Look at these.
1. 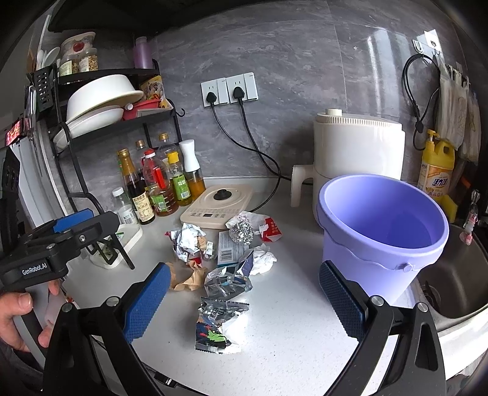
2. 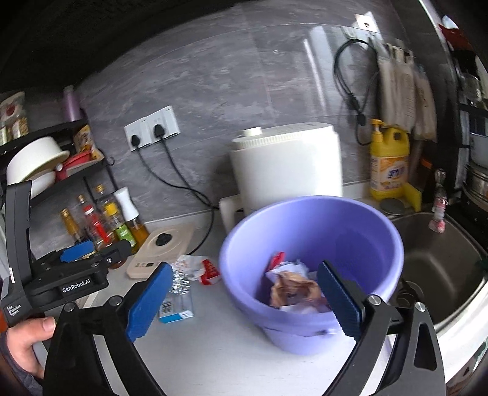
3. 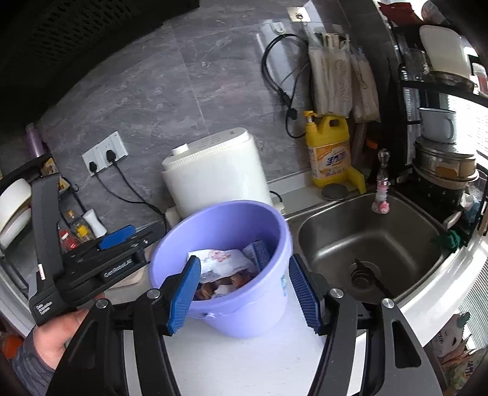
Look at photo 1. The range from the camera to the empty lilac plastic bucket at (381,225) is 0.273 m.
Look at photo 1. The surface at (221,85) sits 0.473 m from the camera.
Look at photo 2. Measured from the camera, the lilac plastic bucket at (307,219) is 0.265 m away.
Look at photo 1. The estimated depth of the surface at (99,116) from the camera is 0.268 m.
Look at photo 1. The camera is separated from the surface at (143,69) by 0.398 m.
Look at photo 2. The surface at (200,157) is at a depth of 0.503 m.
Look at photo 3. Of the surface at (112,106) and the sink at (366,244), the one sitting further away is the sink at (366,244).
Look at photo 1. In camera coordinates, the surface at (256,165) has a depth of 0.596 m.
